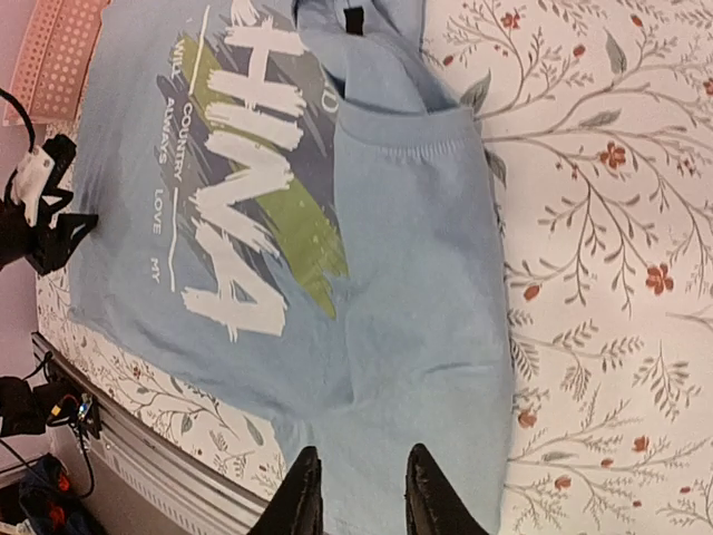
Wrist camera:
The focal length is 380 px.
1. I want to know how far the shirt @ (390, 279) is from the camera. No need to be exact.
0.22 meters
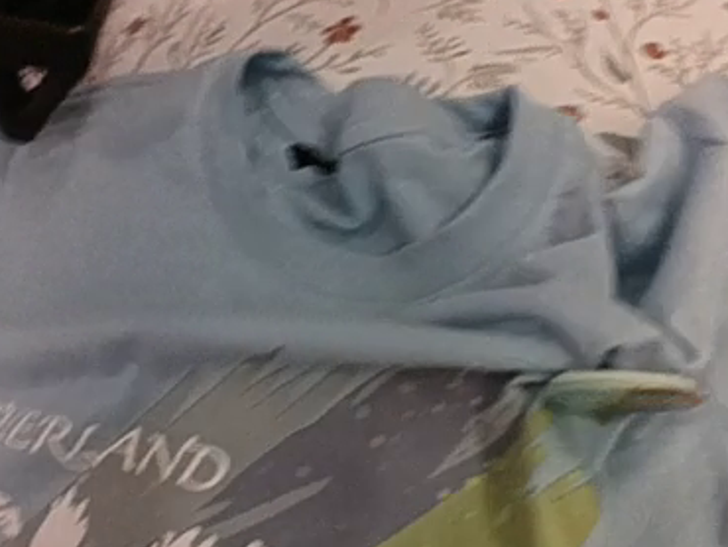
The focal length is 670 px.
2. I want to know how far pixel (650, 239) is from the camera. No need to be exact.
0.21 meters
